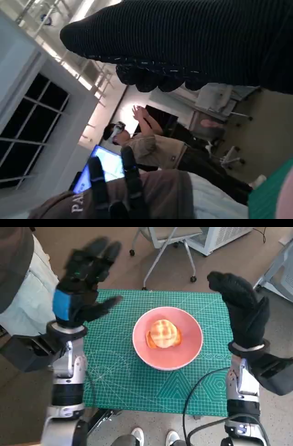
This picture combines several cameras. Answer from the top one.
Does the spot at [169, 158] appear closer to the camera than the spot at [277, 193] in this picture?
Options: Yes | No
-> No
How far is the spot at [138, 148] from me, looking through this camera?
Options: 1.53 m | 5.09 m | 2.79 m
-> 1.53 m
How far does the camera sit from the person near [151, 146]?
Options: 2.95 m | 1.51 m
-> 1.51 m
